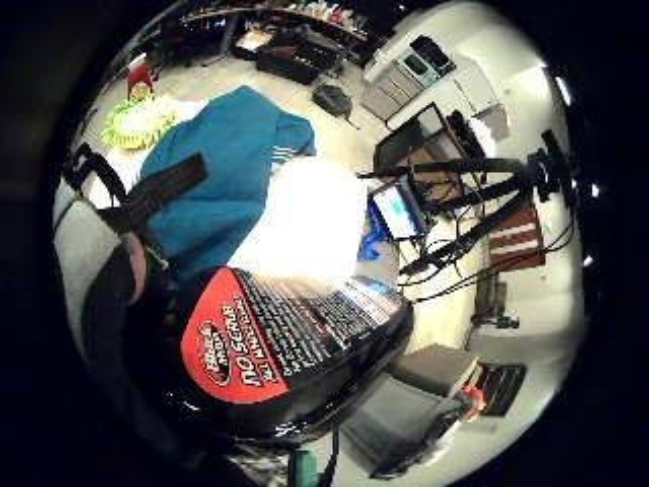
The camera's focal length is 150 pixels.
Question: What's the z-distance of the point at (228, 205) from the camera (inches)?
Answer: 7.0 inches.

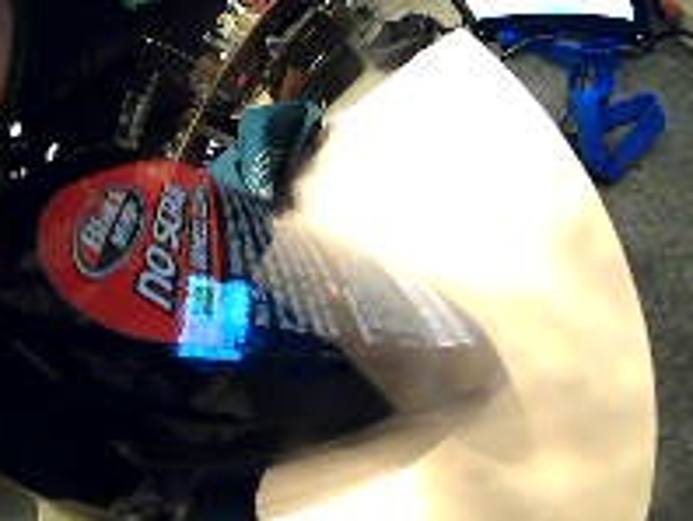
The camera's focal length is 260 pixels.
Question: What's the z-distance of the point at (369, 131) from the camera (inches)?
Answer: 8.2 inches.

